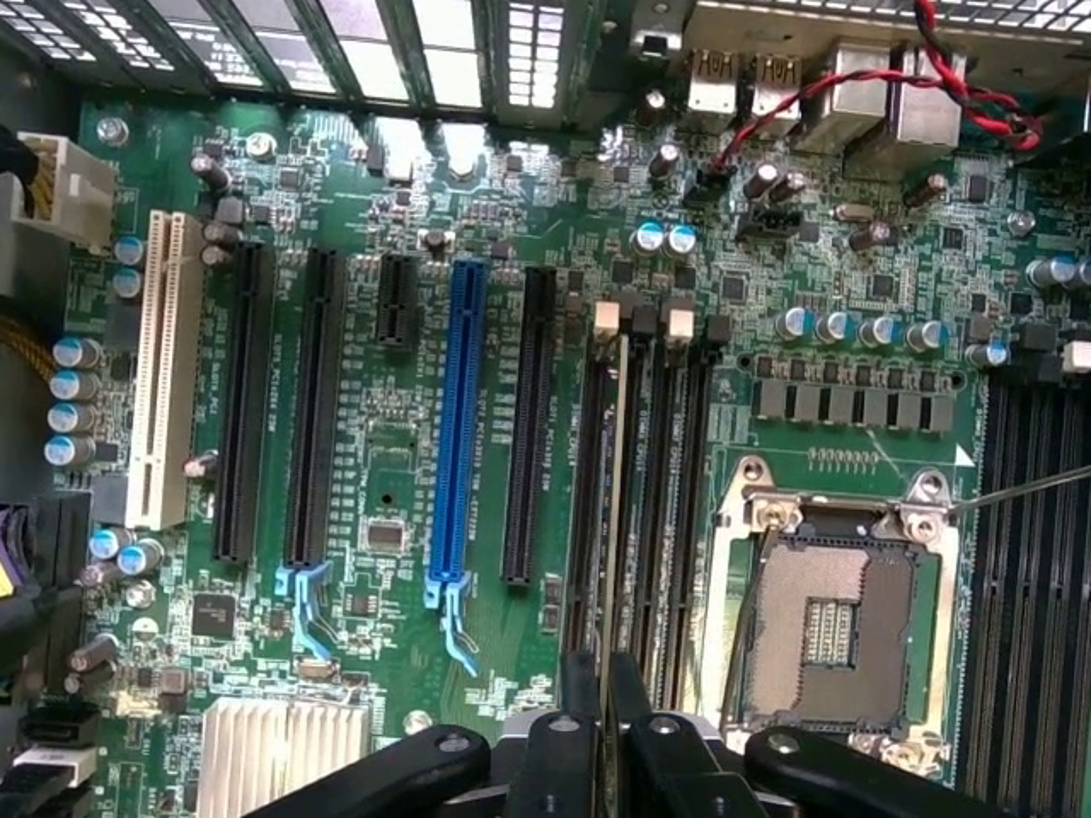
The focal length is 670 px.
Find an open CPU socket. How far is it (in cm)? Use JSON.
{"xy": [837, 614], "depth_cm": 20.3}
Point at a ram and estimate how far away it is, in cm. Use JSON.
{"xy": [609, 512], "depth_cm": 19.6}
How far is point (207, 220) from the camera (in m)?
0.19
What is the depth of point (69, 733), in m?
0.19
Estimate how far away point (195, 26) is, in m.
0.16
